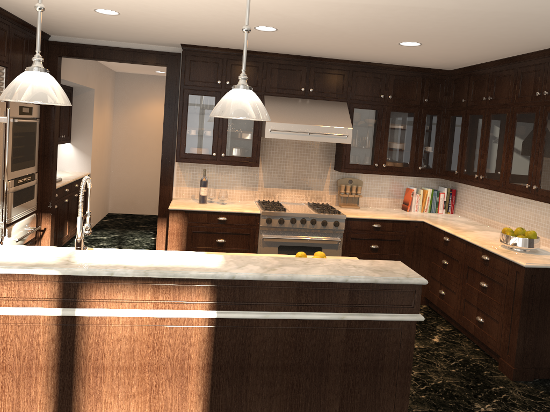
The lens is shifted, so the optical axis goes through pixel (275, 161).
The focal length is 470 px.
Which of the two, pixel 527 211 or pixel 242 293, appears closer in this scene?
pixel 242 293

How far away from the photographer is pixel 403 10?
3051 mm

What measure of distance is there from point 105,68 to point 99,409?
6452mm

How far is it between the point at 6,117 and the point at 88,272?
2.63 meters

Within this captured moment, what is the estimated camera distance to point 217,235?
16.1 ft

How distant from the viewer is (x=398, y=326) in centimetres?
234

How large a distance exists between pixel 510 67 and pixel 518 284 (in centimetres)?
198

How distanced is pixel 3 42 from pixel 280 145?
115 inches

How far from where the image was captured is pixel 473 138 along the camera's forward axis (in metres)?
4.90

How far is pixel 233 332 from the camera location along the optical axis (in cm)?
223

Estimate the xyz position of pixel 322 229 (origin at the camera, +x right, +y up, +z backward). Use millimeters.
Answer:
(502, -720, -5010)

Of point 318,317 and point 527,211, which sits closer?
point 318,317

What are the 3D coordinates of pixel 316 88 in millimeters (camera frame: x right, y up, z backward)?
(455, 803, -5248)

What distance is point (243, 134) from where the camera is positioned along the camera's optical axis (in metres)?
5.17

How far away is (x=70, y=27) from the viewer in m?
4.50

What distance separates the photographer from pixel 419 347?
4.05m

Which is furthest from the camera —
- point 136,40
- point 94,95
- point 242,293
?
point 94,95

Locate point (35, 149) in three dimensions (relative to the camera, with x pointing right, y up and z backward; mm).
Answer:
(-2462, 116, -4869)

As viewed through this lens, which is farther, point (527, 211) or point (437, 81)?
point (437, 81)

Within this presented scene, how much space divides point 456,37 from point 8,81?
378 cm

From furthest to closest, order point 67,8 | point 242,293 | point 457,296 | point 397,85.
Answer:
point 397,85, point 457,296, point 67,8, point 242,293

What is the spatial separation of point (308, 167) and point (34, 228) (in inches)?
118

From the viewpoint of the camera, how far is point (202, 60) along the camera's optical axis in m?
5.04
